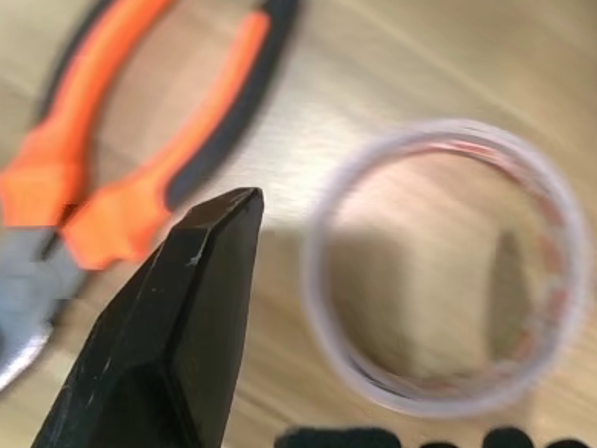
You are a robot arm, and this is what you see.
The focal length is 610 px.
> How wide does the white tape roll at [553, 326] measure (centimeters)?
9.3 cm.
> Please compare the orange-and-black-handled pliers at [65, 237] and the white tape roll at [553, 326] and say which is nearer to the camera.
The orange-and-black-handled pliers.
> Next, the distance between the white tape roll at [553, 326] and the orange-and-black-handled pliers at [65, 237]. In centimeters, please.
14.8 cm.
